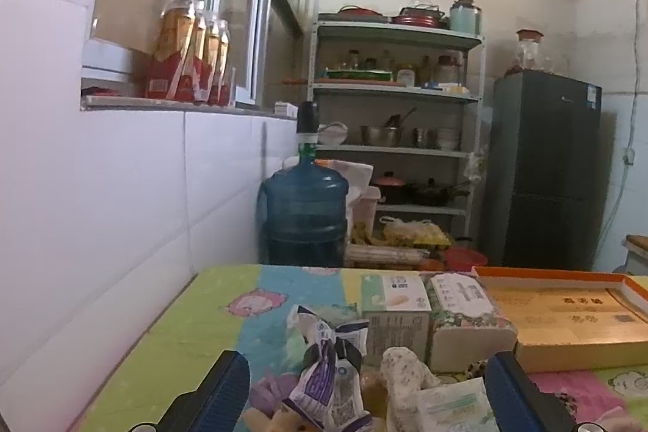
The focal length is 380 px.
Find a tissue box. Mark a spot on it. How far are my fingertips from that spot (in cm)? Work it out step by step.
Where the fingertips would meet: pixel (370, 353), depth ~ 13.1 cm
Tissue box: pixel (396, 307), depth ~ 35.7 cm
Ahead = object depth - fingertip depth = 35.7 - 13.1 = 22.6 cm
Right of the fingertips ~ 2.4 cm
Down from the fingertips ~ 1.5 cm
Total distance = sqrt(ahead**2 + right**2 + down**2) = sqrt(22.6**2 + 2.4**2 + 1.5**2) = 22.8 cm
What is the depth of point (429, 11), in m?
1.894
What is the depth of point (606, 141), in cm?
208.0
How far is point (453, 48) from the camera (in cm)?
218.6
